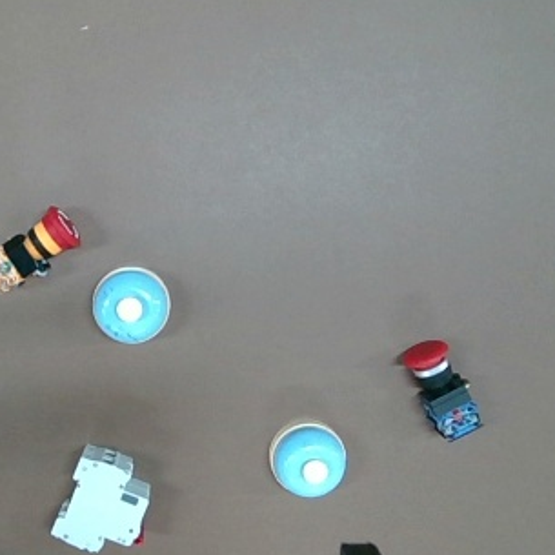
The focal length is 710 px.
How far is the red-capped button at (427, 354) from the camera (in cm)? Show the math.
Real span ≈ 3.7 cm
Edge pixels: (402, 362), (448, 349)
Span in pixels = √((448 - 402)² + (362 - 349)²) = 48 px
Distance = focal length · real span / span in pixels = 710 · 3.7 / 48 = 54.7 cm
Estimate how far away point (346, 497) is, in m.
0.611
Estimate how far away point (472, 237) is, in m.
0.578
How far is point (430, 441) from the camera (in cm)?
60.3
